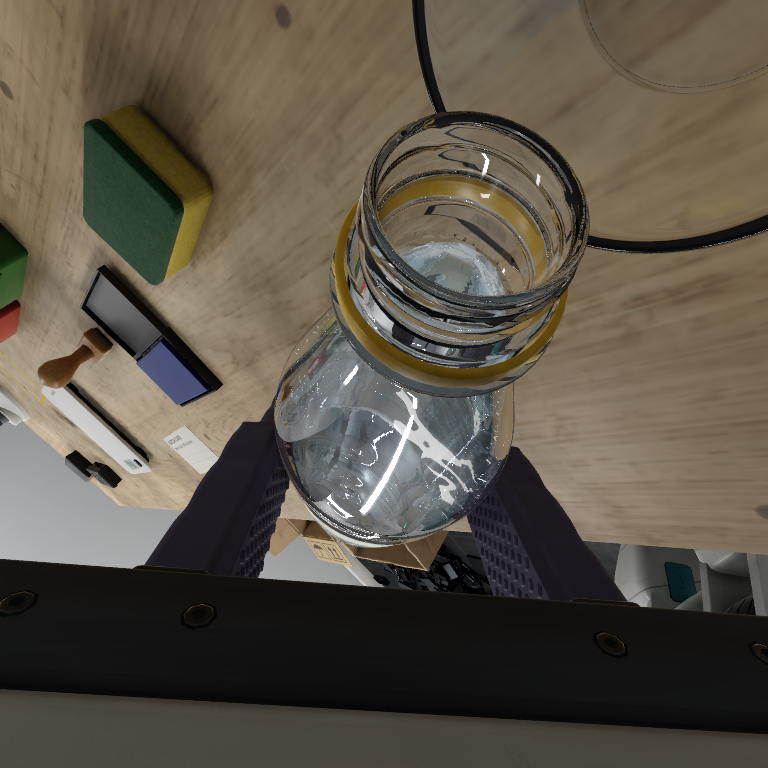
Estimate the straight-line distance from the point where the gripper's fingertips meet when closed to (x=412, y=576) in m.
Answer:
3.115

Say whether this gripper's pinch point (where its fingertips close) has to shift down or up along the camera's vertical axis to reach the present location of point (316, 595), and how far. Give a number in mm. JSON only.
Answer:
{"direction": "down", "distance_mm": 17}

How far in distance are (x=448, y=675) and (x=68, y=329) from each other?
27.04 inches

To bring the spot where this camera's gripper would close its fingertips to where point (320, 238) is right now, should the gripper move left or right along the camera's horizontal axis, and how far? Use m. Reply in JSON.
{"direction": "left", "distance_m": 0.032}

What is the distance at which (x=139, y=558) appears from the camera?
8.858 ft

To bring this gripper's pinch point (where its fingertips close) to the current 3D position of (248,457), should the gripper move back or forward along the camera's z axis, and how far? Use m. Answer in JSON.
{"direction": "back", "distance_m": 0.074}

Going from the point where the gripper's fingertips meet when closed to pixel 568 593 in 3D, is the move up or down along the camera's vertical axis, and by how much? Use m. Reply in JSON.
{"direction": "down", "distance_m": 0.026}

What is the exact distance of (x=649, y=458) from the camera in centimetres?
24.5

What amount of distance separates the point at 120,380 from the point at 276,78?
1.741 ft

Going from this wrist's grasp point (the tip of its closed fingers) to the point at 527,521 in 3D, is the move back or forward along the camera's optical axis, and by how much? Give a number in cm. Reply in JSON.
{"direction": "back", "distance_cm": 8.9}

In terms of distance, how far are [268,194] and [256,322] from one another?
0.115 m

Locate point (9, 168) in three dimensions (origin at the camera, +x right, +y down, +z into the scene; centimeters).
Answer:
(-31.4, -18.0, 40.3)

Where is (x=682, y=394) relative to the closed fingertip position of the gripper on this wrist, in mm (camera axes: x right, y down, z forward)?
(134, -10, 4)

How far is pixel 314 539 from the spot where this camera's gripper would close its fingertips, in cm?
256.8

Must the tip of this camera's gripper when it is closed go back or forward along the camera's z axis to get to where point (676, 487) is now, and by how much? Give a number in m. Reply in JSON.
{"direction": "forward", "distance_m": 0.041}

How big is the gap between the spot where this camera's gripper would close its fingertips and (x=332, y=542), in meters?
2.422

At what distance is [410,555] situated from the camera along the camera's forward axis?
2222 millimetres

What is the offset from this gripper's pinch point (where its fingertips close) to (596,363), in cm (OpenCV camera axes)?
(10.2, -2.4, 1.7)

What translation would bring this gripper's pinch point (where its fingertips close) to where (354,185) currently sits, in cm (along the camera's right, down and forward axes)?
(-1.1, -11.0, 2.2)

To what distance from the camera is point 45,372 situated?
1.710ft
